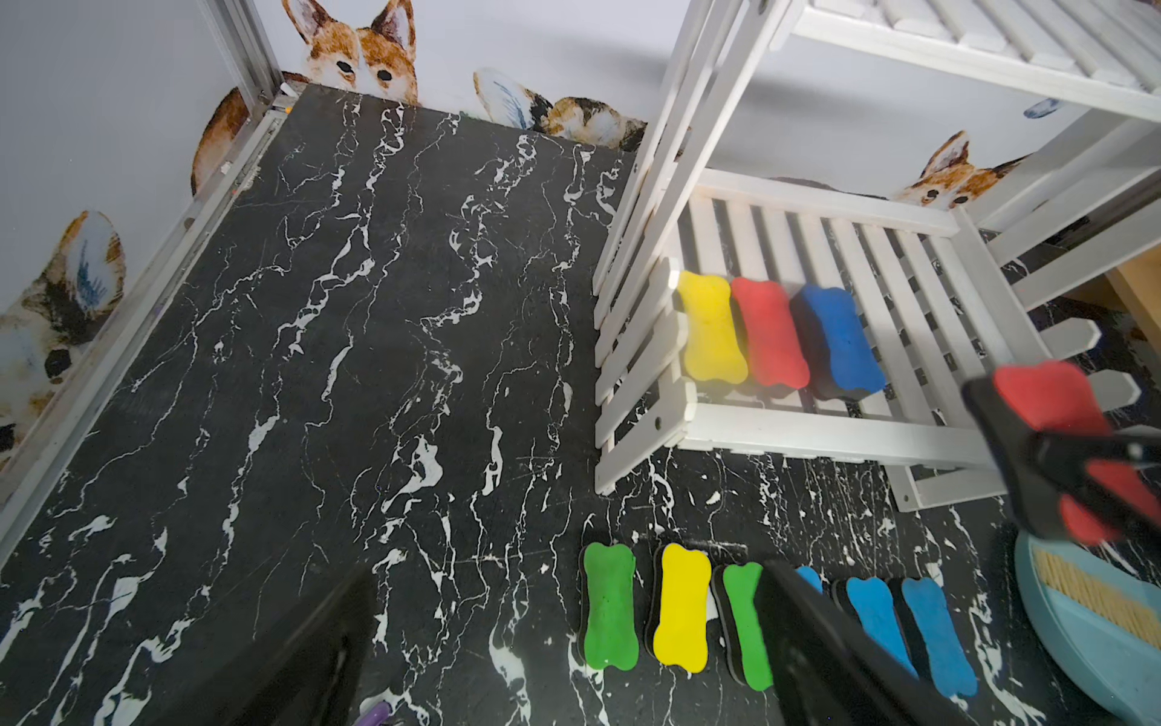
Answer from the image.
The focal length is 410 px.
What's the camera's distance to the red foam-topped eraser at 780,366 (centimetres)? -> It's roughly 22.9 centimetres from the lens.
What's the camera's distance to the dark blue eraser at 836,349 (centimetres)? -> It's roughly 23.9 centimetres from the lens.
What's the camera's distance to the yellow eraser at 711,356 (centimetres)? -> It's roughly 22.5 centimetres from the lens.
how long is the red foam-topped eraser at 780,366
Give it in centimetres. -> I'd guess 6.6 centimetres.
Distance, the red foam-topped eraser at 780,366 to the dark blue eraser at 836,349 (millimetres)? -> roughly 41 millimetres
